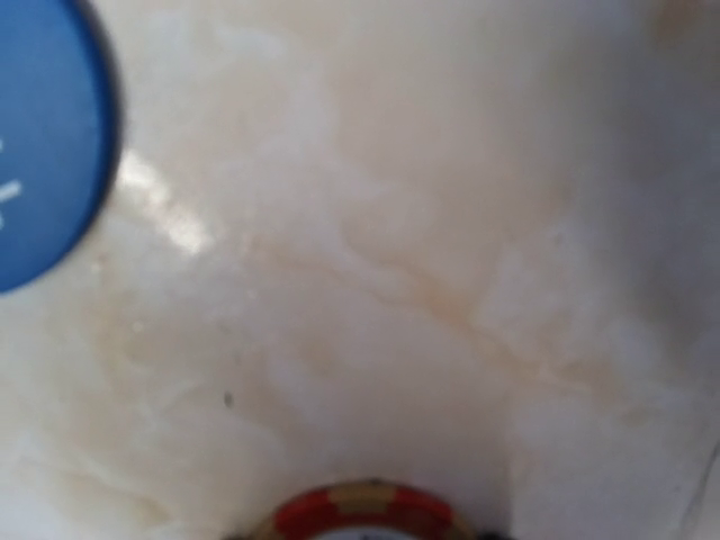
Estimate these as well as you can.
| viewer distance to pixel <108, 279> (centimetres) | 7.3 |
| camera range to the red chip at <366, 512> (centimetres) | 8.4 |
| distance from the red chip at <366, 512> to pixel <108, 279> (centimetres) | 5.1 |
| measured distance pixel <397, 84> to pixel <284, 343> (centimetres) | 3.6 |
| pixel <487, 236> depth from viewpoint (centimetres) | 7.1 |
| camera-to-pixel <705, 223> distance (centimetres) | 7.1 |
| range to pixel <397, 377> (centimetres) | 7.8 |
